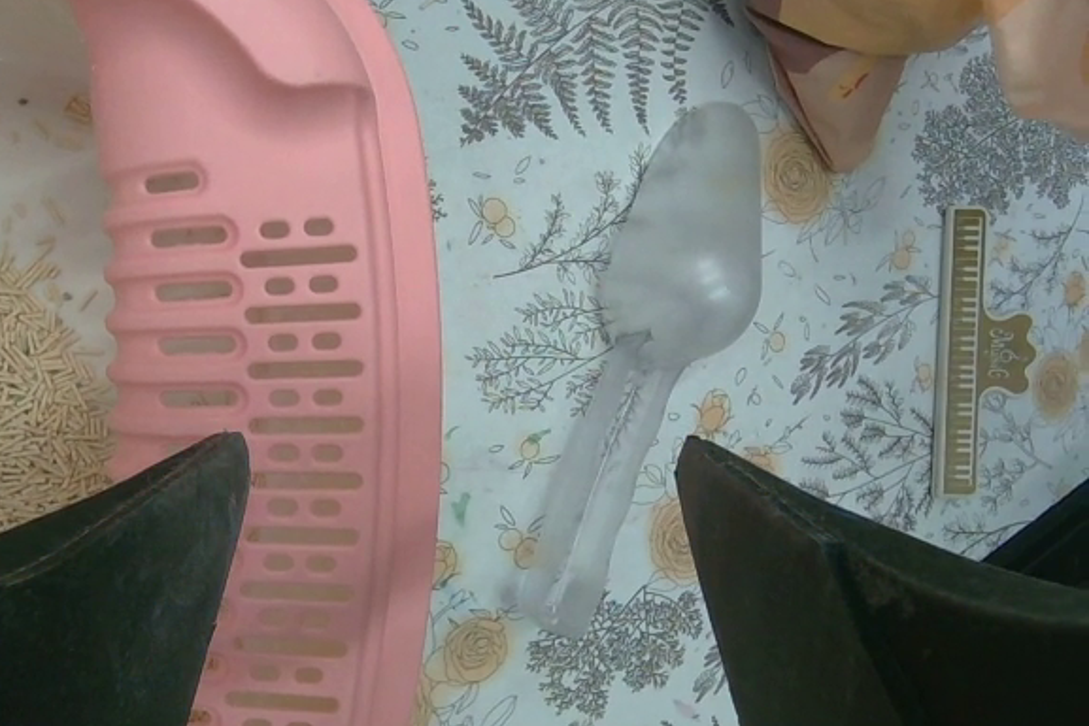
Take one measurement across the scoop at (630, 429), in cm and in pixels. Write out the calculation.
Physical size: about 23.6 cm
Opposite edges: (560, 632), (743, 110)
Apparent size = sqrt((743 - 560)^2 + (632 - 110)^2) = 553 px
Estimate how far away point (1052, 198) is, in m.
0.405
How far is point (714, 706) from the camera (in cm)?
33.5
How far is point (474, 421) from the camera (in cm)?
28.5
